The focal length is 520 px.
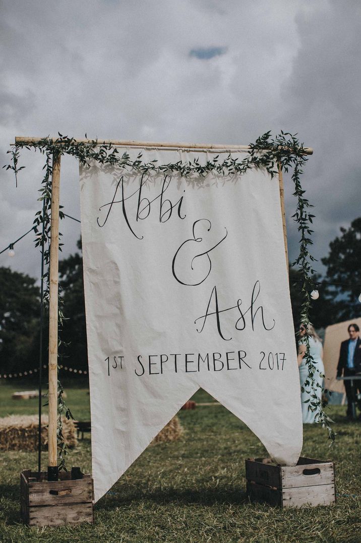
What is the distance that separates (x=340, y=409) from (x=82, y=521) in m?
11.6

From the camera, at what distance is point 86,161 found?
4484mm

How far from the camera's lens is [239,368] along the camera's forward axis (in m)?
4.45

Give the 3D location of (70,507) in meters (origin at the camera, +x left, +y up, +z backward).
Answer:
(0.83, -1.78, -3.94)

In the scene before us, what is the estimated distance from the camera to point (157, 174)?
4637 mm

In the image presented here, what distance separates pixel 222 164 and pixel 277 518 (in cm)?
297

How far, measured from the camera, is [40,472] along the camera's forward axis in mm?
4348

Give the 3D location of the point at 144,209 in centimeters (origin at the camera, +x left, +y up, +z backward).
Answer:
(31, 54, -454)

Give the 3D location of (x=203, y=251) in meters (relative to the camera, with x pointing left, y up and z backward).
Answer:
(-0.20, 0.17, -4.58)

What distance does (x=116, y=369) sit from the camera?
4277 mm

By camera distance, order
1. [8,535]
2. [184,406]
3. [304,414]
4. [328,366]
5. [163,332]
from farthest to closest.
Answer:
[328,366] > [184,406] > [304,414] > [163,332] > [8,535]

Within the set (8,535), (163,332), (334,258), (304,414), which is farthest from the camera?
(334,258)

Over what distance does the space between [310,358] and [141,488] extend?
2194 mm

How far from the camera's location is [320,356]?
11.1 metres

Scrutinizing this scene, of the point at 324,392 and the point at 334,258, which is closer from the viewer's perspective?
the point at 324,392

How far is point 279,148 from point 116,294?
2.04 m

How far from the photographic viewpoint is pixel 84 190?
176 inches

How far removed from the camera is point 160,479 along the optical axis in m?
5.77

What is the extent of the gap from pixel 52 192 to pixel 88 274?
0.75 m

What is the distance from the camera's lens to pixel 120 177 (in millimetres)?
4555

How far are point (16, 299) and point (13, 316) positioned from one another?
218 centimetres

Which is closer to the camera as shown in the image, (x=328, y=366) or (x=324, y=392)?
(x=324, y=392)
